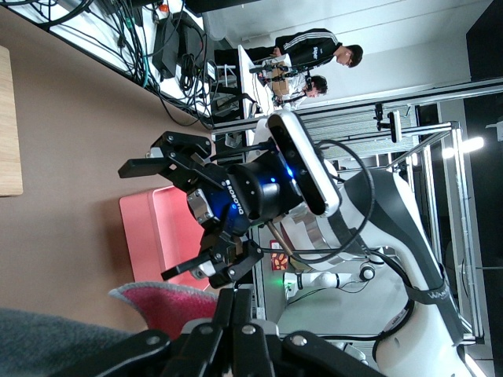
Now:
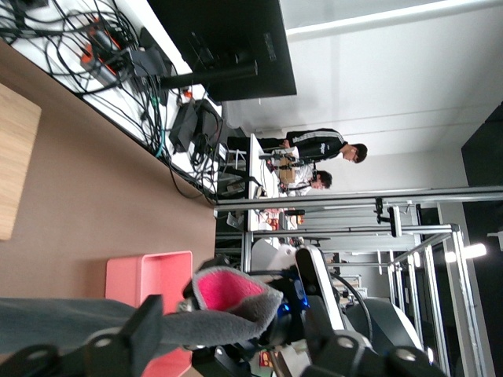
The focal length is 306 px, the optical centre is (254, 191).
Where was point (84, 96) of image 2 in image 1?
[51, 28]
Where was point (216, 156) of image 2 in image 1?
[205, 77]
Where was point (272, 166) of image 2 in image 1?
[264, 79]
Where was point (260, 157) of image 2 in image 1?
[251, 70]
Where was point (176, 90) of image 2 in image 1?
[150, 5]
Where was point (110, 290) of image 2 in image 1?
[128, 227]
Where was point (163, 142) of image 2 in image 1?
[148, 69]
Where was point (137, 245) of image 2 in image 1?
[143, 180]
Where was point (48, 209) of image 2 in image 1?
[49, 159]
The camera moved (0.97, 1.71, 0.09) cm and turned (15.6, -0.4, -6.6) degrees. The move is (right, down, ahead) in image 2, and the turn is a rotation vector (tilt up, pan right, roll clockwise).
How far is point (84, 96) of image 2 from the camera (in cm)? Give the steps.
Match in image 1: (51, 28)
Lens distortion: small
Corrected for the turn = (51, 28) rotated by (-15.6, 0.4, 6.6) degrees = (88, 105)
Parallax in y = 105 - 96 = 9 px, too small to triangulate
Depth by eye: about 66.5 cm
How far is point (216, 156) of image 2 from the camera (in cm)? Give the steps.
Match in image 1: (205, 77)
Lens distortion: small
Corrected for the turn = (205, 77) rotated by (-15.6, 0.4, 6.6) degrees = (218, 161)
Parallax in y = 161 - 156 = 5 px, too small to triangulate
Depth by eye: about 127.4 cm
